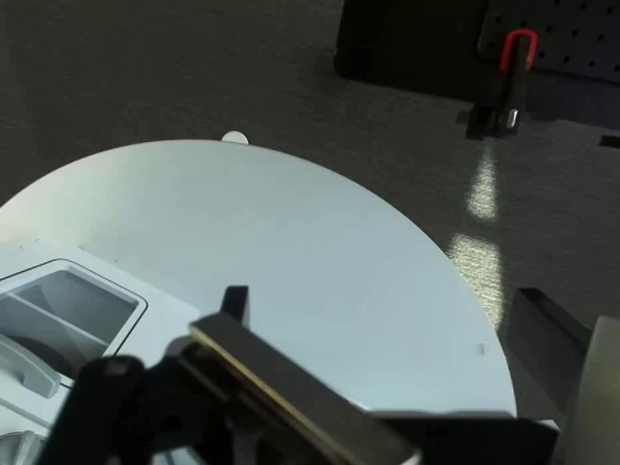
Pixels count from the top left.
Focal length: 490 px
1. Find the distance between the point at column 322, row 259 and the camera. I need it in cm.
I'd say 65.9 cm.
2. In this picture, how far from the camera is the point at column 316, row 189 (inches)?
I'd say 25.2 in.
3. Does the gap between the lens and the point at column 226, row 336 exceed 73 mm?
yes
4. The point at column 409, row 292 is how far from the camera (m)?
0.659 m from the camera.
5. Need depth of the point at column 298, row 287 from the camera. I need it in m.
Depth: 0.669 m.
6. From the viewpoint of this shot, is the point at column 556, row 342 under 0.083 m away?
no
